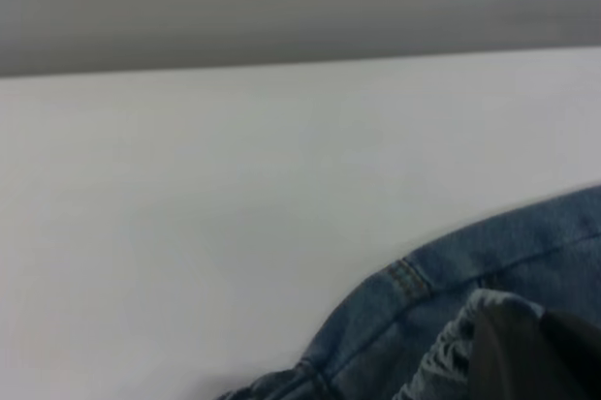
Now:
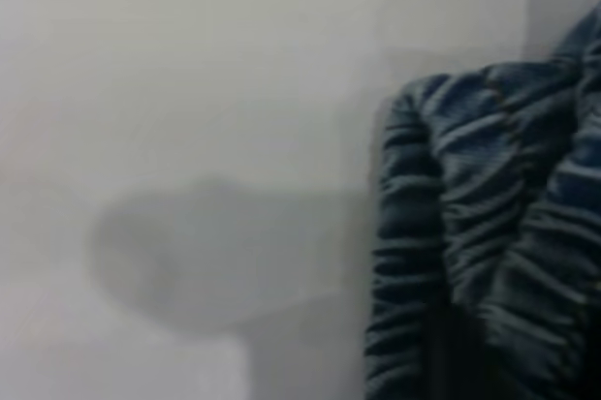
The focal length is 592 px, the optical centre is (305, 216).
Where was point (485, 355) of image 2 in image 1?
on the gripper
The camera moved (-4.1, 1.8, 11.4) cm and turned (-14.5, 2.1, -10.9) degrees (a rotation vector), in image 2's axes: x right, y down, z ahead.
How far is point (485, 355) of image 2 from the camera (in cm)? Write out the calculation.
Same point in image 1: it moves with the camera, so can't triangulate
Estimated depth ≈ 10.2 cm
